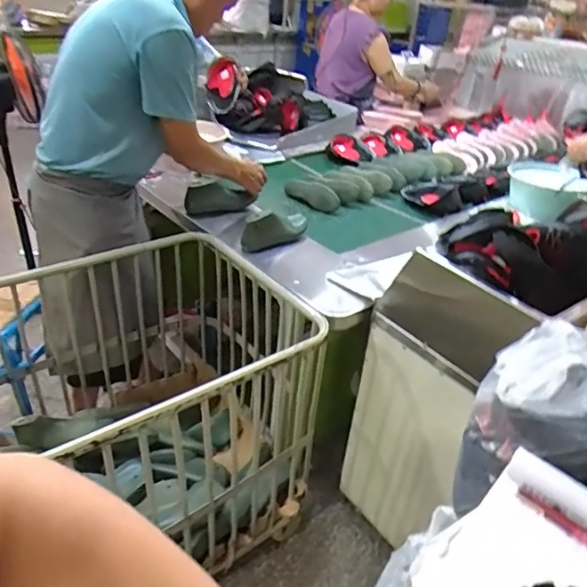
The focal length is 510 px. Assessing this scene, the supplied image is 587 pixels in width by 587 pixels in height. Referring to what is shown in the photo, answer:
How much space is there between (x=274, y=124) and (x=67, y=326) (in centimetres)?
131.4

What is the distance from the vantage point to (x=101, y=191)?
4.561ft

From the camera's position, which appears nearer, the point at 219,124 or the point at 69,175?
the point at 69,175

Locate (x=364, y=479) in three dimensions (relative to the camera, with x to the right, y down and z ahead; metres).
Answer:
(0.202, 0.531, 1.458)

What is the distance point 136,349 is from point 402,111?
1921mm

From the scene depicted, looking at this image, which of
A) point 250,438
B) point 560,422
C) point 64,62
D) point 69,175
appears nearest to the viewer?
point 560,422

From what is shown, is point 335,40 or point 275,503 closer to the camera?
point 275,503

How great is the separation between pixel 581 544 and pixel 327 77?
7.465 feet

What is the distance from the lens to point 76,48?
1.051 metres

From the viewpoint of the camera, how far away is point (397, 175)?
6.656ft

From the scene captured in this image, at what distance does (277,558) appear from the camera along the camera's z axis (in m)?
1.457

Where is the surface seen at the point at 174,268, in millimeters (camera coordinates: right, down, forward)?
(-353, -75, 1519)

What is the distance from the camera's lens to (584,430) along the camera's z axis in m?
0.636

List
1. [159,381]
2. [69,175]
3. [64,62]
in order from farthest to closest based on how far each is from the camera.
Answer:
1. [159,381]
2. [69,175]
3. [64,62]

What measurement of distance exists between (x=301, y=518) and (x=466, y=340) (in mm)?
798

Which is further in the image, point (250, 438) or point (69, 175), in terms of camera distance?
point (250, 438)

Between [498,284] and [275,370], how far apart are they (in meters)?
0.658

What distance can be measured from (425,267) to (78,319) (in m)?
1.019

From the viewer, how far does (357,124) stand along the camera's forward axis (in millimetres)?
2466

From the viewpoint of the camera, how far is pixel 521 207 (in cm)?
181.5

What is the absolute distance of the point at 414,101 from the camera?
8.978 feet

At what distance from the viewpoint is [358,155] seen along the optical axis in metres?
2.253

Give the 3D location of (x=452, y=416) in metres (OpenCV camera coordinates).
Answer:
(0.360, 0.280, 1.161)
